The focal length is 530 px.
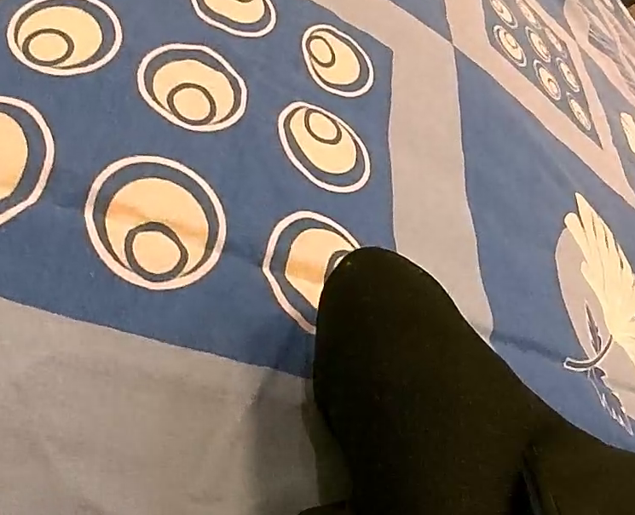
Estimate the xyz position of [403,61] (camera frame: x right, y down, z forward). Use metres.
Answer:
(0.036, -0.093, 0.235)

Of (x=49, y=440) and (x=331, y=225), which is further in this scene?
(x=331, y=225)

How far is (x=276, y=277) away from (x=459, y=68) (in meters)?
0.195

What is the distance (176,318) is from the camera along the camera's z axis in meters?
0.113

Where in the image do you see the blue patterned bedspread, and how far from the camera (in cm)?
[20,357], 8.8 cm

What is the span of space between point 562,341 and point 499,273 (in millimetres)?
45

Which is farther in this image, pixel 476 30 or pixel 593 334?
pixel 476 30

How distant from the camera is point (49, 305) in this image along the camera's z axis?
97mm

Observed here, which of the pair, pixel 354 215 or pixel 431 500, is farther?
pixel 354 215

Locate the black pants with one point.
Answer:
[421, 407]

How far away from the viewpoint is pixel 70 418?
8.7 centimetres

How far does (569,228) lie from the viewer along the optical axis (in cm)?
26.8

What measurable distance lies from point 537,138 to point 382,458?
26.1 centimetres

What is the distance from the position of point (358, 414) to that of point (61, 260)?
72 millimetres

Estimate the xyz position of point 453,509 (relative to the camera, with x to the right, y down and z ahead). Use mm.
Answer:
(24, 47, 87)

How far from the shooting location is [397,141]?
0.201 meters

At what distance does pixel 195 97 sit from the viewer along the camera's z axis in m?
0.148

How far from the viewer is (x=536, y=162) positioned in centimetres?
28.0

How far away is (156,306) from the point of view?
11.2cm
